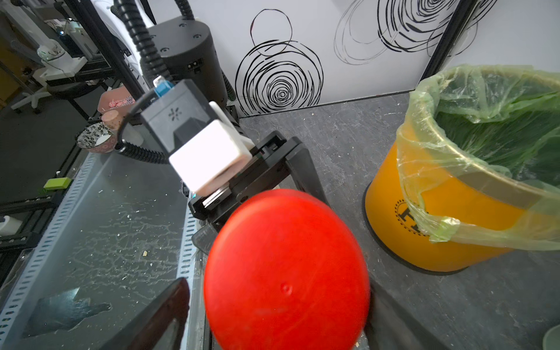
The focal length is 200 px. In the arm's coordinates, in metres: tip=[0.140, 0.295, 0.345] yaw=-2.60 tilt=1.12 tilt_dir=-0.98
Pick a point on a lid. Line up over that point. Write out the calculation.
Lid: pixel (286, 270)
Where the gripper would land: (275, 285)
Offset right in the image ~ 0.007 m
Offset up in the image ~ -0.001 m
Image right, in the arm's axes = (cos(yaw), sin(yaw)) = (cos(-2.60), sin(-2.60)) = (-0.857, -0.516)
Image up, in the arm's axes = (-sin(yaw), cos(yaw)) = (0.516, -0.857)
Move = offset right * image right + offset up * image up = 0.007 * (-0.857, -0.516) + (-0.001) * (0.516, -0.857) = (-0.007, -0.003) m
Goal = tip + move = (0.140, 0.295) + (-0.007, -0.003) = (0.133, 0.292) m
Distance to move = sqrt((-0.007)**2 + (-0.003)**2) = 0.008 m
Lined up before the move (within 0.02 m)? 0.008 < 0.02, so yes
